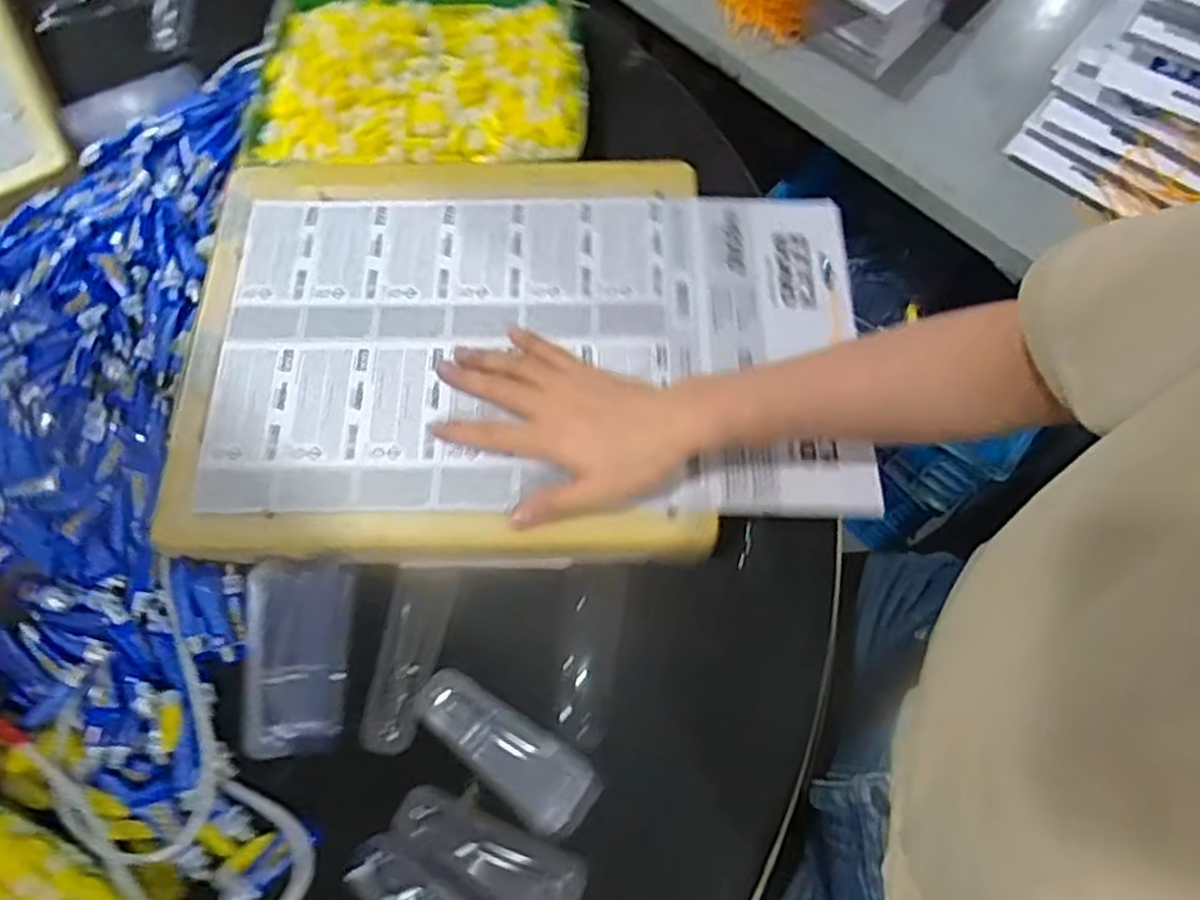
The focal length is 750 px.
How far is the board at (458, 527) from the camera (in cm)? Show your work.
Opposite edges: (151, 523), (719, 523)
True span ≈ 38.3 cm
Span in the image = 719 - 151 = 568 px
Distance = focal length · true span / span in the image = 750 · 38.3 / 568 = 50.6 cm
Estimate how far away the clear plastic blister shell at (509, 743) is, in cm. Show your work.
Opposite edges: (418, 694), (587, 813)
True span ≈ 12.1 cm
Span in the image = √((587 - 418)² + (813 - 694)²) = 207 px
Distance = focal length · true span / span in the image = 750 · 12.1 / 207 = 43.8 cm
